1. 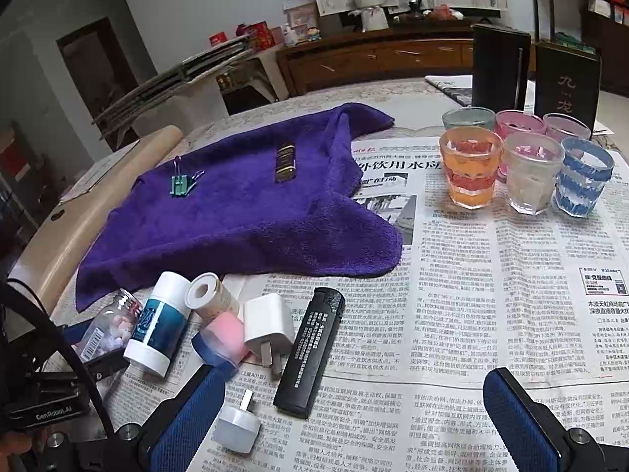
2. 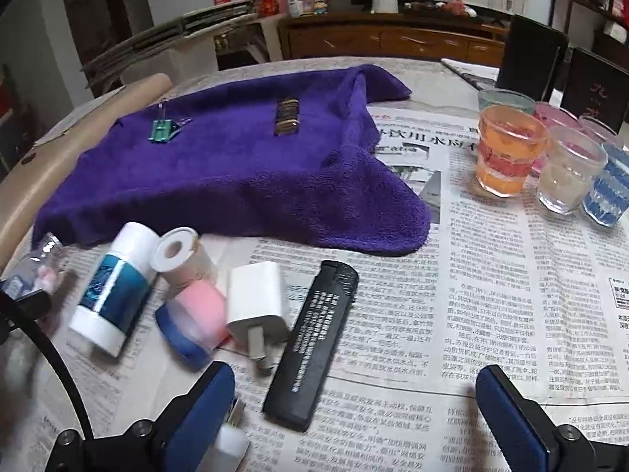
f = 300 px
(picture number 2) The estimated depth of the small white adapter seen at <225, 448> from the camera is 93mm.
